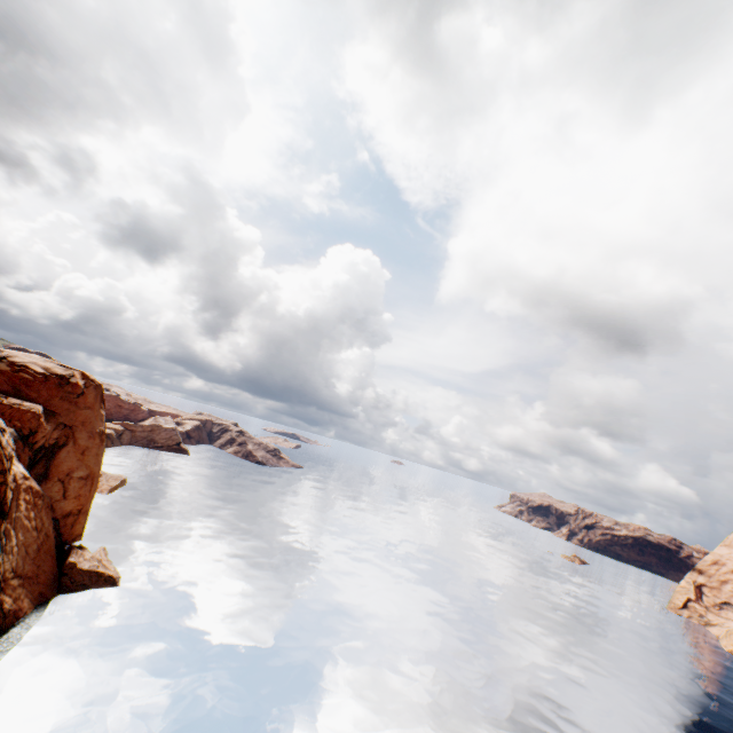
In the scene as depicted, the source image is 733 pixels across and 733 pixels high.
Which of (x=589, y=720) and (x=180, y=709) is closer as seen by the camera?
(x=180, y=709)

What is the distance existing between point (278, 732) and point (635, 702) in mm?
43578

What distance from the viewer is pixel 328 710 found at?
28938 mm

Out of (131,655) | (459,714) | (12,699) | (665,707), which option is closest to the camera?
(12,699)

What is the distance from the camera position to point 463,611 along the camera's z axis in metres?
55.2

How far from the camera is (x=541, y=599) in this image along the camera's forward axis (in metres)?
70.8

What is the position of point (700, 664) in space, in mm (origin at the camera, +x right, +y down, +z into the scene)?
(55026, 49174, 60406)

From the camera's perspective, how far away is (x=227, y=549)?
53.6 meters

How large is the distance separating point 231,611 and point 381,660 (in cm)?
1637

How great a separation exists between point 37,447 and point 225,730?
102 ft

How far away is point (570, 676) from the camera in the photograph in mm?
44844

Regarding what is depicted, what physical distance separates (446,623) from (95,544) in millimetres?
45811

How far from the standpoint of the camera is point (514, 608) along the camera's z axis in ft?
204

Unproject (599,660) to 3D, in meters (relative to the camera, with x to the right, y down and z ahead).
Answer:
(32.77, 41.31, 51.53)

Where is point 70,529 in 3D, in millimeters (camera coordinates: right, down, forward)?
(-34408, 18968, 42594)

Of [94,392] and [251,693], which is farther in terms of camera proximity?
[94,392]

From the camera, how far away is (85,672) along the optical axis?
85.9ft

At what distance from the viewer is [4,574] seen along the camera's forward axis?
93.3 feet

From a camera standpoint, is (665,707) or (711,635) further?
(711,635)

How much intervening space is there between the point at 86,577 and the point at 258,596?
57.5ft

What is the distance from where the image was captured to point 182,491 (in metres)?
75.2

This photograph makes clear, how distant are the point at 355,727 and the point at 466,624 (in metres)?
28.5

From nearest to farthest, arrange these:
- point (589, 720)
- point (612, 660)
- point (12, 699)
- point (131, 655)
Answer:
point (12, 699) → point (131, 655) → point (589, 720) → point (612, 660)
